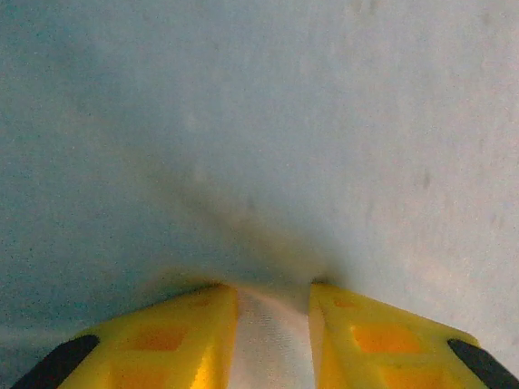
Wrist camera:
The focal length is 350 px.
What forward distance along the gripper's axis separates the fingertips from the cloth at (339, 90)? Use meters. 0.019
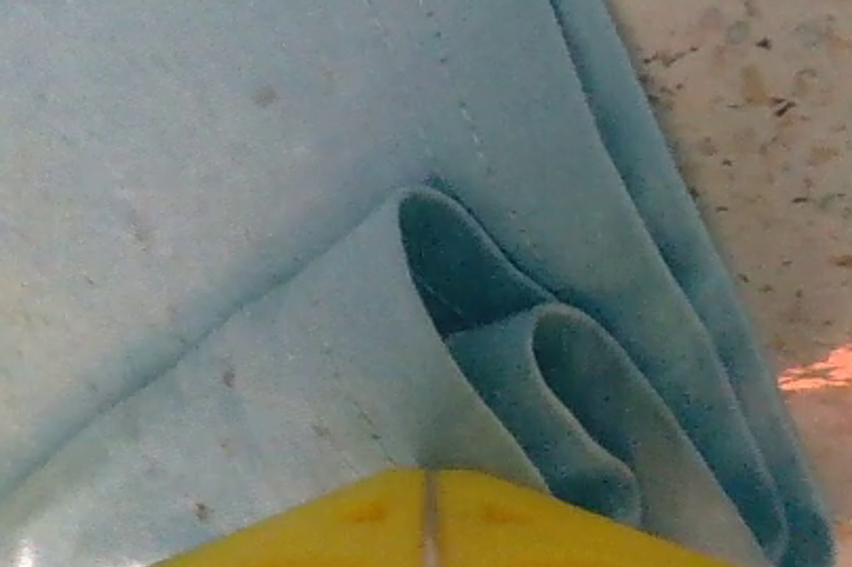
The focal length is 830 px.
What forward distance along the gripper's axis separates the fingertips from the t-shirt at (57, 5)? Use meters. 0.045
